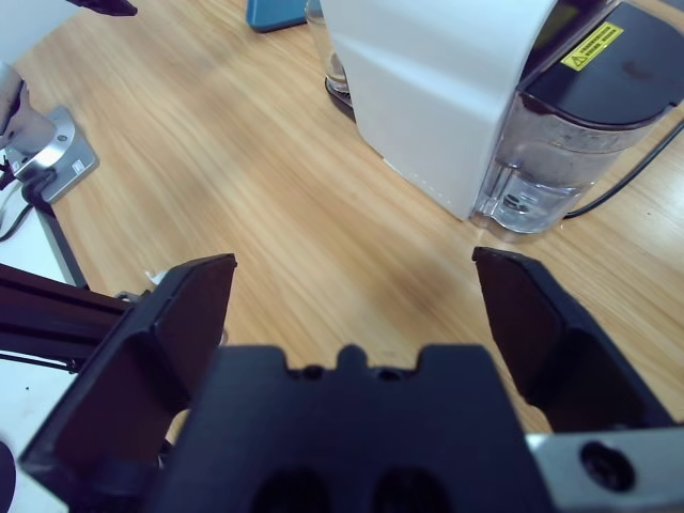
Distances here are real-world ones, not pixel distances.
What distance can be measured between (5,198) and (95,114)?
198 mm

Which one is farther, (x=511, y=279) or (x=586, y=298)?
(x=586, y=298)

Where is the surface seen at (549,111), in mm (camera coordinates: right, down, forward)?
(113, -91, 179)

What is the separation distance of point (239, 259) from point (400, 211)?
0.641 ft

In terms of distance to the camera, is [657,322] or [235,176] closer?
[657,322]

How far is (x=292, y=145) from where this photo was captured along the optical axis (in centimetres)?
41.7

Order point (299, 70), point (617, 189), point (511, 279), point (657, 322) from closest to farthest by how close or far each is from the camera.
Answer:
point (511, 279) → point (657, 322) → point (617, 189) → point (299, 70)

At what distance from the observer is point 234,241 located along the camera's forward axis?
385 millimetres

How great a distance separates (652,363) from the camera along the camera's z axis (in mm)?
268

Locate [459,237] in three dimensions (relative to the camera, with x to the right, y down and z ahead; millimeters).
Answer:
(114, -36, 336)

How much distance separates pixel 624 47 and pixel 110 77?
71.3 cm

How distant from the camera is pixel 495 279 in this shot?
11.3 cm

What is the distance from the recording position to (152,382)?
80 mm

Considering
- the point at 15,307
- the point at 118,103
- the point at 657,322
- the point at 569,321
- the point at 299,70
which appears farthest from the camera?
the point at 118,103

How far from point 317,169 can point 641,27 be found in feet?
1.009

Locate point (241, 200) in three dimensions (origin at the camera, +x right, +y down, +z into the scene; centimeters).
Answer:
(-14.0, -9.1, 40.4)

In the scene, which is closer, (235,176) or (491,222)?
(491,222)

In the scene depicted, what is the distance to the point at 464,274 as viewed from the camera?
12.69 inches

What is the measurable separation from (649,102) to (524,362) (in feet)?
0.581

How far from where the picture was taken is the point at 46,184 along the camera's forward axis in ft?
1.523

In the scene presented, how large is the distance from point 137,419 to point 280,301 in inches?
10.86

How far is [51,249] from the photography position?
0.440 m

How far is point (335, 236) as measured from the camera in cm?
36.3
